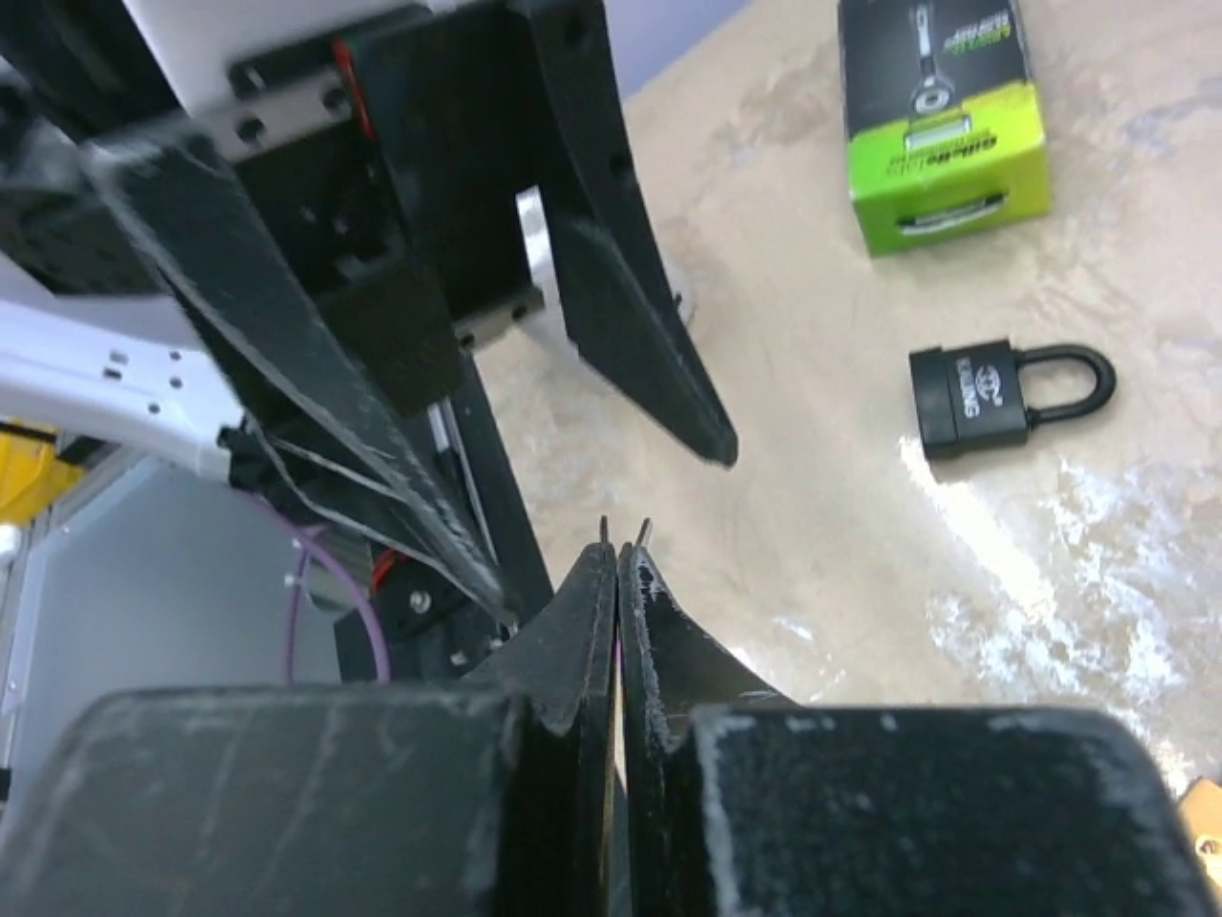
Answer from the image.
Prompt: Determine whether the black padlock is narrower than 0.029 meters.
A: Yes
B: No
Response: B

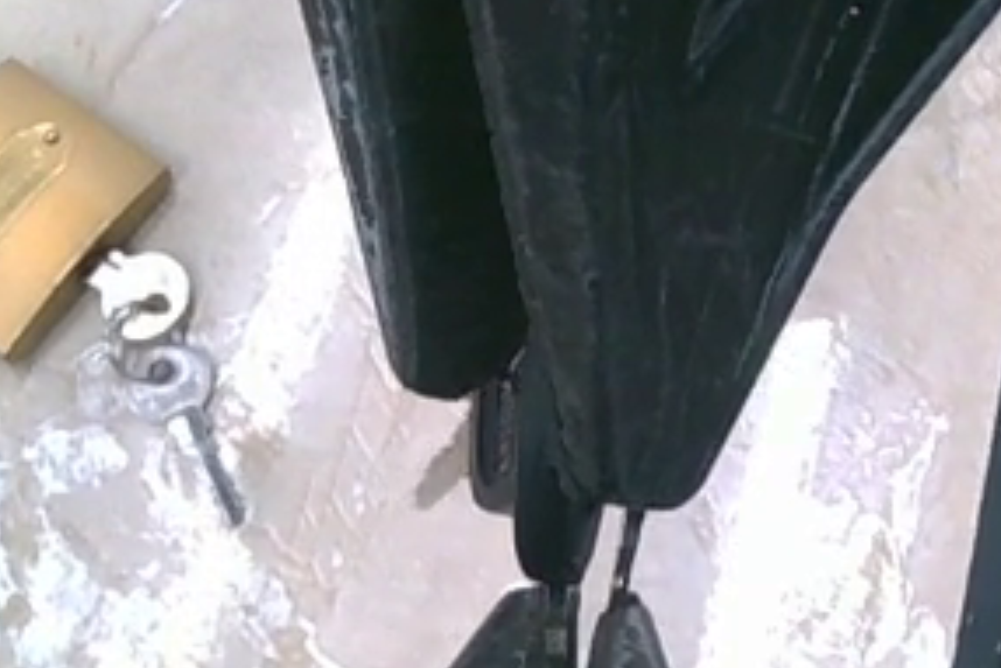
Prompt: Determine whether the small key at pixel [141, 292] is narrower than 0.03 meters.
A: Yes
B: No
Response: A

